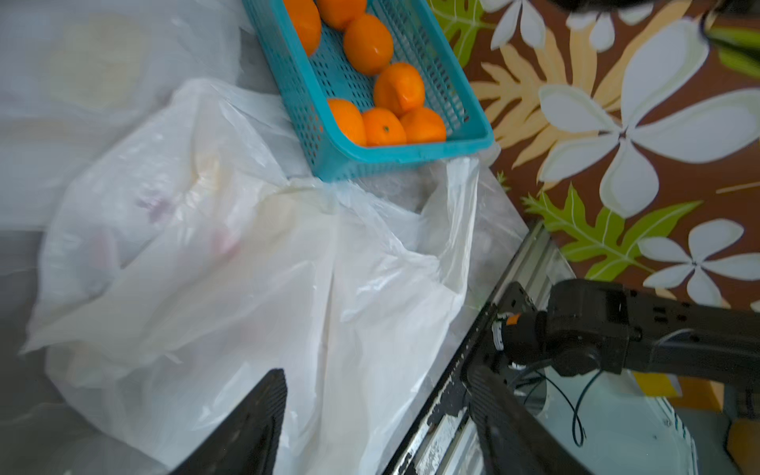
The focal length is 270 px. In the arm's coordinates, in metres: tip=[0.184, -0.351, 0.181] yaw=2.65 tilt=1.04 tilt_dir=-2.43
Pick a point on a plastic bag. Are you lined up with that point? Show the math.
Plastic bag: at (199, 256)
Going straight down, the gripper lands at: (275, 382)
Error right in the image: about -0.075 m
Error up in the image: about 0.082 m
Image right, in the arm's axes = (cos(yaw), sin(yaw)) = (cos(2.65), sin(2.65)) = (-0.882, 0.472)
Image up, in the arm's axes = (-sin(yaw), cos(yaw)) = (-0.472, -0.882)
Move = error right * image right + error up * image up = -0.075 * (-0.882, 0.472) + 0.082 * (-0.472, -0.882) = (0.027, -0.108) m
Goal = tip + move = (0.184, -0.351) + (0.027, -0.108) = (0.211, -0.459) m
Distance to move = sqrt(0.027^2 + (-0.108)^2) = 0.111 m
Lined up (within 0.02 m)? 0.111 >= 0.02, so no
